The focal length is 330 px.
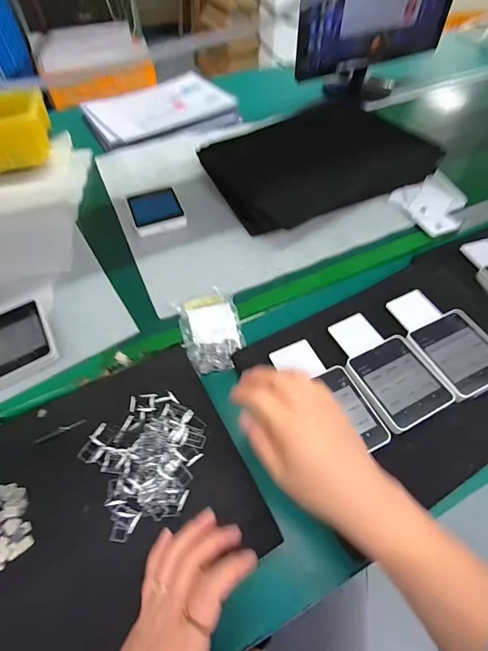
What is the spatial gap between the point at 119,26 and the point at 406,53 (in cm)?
210.2

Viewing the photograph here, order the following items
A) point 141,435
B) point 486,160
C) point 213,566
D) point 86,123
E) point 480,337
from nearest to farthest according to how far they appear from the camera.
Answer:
point 213,566 < point 141,435 < point 480,337 < point 86,123 < point 486,160

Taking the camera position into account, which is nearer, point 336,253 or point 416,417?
point 416,417

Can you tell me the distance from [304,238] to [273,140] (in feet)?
0.49

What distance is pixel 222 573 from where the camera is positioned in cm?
23.9

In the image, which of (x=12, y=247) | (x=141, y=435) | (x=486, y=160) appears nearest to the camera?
(x=141, y=435)

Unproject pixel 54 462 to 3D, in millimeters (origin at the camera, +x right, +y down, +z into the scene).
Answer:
(-200, 144, 343)

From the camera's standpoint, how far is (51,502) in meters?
0.32

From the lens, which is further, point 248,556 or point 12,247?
point 12,247

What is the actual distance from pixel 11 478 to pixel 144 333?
0.20 m

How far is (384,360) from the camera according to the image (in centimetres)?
39.4

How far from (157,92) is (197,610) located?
96.4cm

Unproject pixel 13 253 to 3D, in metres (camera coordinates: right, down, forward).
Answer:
(-0.324, -0.100, 0.457)

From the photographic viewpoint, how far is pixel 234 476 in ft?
1.13

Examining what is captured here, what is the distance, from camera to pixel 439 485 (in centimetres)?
33.5

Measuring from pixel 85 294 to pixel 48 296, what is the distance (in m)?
0.05

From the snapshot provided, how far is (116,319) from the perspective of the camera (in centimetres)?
43.7

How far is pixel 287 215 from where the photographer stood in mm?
522

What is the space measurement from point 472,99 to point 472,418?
1.10m

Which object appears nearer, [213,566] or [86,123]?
[213,566]

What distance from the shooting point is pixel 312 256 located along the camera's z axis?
0.50m

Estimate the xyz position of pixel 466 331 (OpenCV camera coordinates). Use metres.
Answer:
(0.284, 0.008, 0.415)

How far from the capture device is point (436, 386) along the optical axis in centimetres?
37.6
